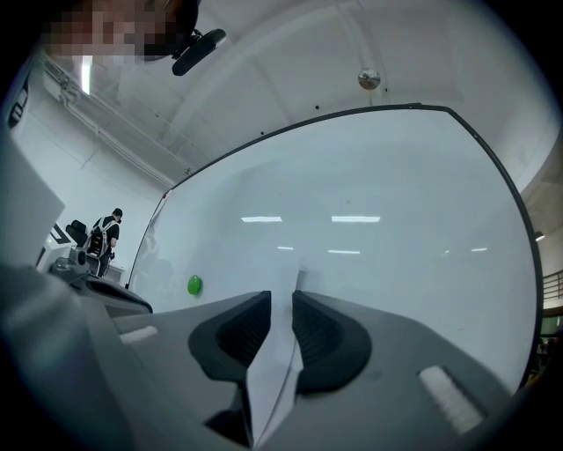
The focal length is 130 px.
Looking through the camera, the surface at (183, 306) is about 170 millimetres away.
Taking the surface at (400, 172) as the reference, the surface at (164, 268) is farther away by 142 millimetres.
The surface at (375, 155) appears at a camera distance of 134 millimetres.
Between the surface at (282, 210) and the surface at (347, 107), the lens is nearest to the surface at (282, 210).
The surface at (282, 210) and the surface at (347, 107) sit about 2418 millimetres from each other.
From the look of it, the surface at (290, 238) is 139 millimetres from the camera.
